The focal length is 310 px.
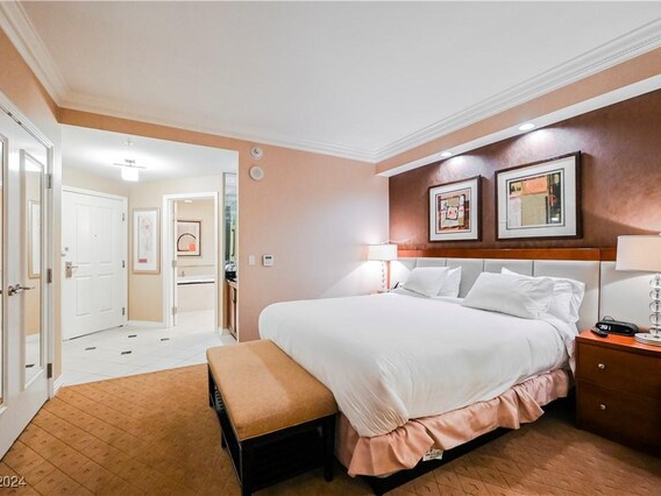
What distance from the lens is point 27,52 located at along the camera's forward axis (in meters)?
2.12

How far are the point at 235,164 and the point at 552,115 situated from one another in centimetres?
354

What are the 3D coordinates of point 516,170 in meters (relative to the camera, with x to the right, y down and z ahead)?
(1.85, -0.77, 3.07)

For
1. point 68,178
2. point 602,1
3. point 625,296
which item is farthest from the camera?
point 68,178

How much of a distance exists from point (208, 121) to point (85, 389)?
2869mm

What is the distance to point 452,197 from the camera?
3.75m

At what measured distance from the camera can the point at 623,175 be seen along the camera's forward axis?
236 centimetres

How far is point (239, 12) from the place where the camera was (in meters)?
1.89

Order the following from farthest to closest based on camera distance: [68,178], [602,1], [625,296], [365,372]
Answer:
[68,178]
[625,296]
[602,1]
[365,372]

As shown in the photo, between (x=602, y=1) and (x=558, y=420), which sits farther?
(x=558, y=420)

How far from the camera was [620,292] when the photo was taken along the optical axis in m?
2.29

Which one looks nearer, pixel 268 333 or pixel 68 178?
pixel 268 333

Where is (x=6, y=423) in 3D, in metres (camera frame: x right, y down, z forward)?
(-2.01, 1.09, 1.95)

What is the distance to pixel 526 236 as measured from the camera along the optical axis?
2.99m

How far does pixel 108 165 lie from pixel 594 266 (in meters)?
5.51

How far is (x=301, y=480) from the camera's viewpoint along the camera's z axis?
1.73 metres

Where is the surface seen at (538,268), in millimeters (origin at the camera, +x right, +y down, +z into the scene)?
(1887, 184, 2800)

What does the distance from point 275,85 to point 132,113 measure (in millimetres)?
1557

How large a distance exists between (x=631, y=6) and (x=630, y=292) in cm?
186

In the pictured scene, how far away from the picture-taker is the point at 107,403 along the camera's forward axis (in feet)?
8.48

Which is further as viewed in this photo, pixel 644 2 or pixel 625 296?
pixel 625 296

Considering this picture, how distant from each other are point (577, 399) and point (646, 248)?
43.9 inches

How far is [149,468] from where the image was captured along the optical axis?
1817 mm
